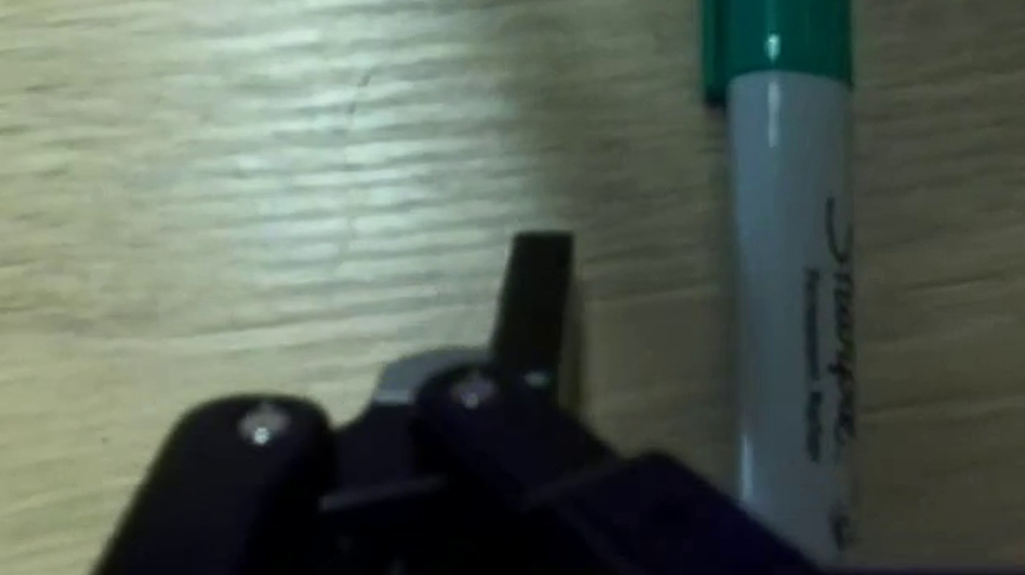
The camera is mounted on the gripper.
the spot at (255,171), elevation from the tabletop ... 0.0 centimetres
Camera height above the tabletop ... 17.9 centimetres
